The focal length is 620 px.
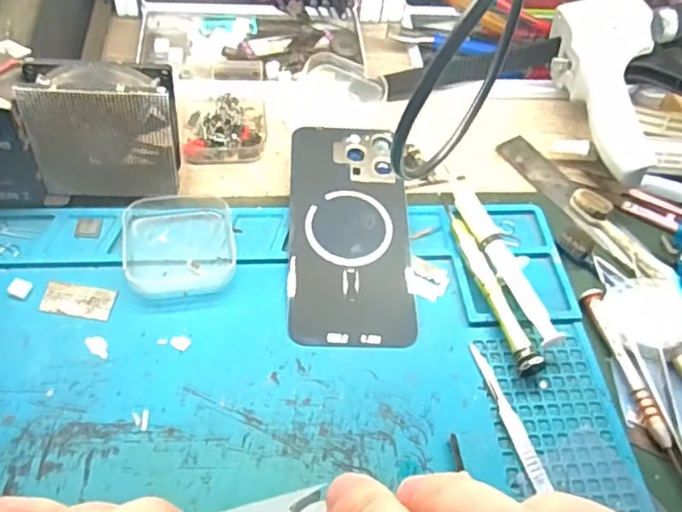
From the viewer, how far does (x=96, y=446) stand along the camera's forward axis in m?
0.30

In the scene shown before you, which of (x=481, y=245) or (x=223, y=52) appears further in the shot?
(x=223, y=52)

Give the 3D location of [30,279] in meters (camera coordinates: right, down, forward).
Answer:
(-0.178, 0.013, 0.347)

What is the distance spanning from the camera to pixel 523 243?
40.4 centimetres

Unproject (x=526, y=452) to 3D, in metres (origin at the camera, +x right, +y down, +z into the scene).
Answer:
(0.094, 0.100, 0.320)

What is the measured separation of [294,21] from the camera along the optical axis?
514mm

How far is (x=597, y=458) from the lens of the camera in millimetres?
325

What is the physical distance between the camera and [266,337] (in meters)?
0.34

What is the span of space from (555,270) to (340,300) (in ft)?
0.45

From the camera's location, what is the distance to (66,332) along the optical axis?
332 mm

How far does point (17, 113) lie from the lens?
1.056 feet

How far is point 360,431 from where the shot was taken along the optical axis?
1.048ft

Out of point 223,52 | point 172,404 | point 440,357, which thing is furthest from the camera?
point 223,52

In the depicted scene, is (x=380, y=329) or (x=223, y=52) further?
(x=223, y=52)

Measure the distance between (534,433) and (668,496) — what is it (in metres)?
0.07

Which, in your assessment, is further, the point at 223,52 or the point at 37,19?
the point at 223,52

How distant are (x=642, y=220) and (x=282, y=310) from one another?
0.825 ft

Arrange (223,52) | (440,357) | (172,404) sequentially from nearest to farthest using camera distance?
(172,404) < (440,357) < (223,52)

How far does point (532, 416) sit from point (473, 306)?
2.69 inches

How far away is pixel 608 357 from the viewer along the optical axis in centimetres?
36.2

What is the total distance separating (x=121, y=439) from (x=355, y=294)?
148 millimetres

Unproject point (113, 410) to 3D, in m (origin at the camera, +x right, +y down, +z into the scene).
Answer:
(-0.116, 0.078, 0.311)

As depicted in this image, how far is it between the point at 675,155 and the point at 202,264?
1.079ft
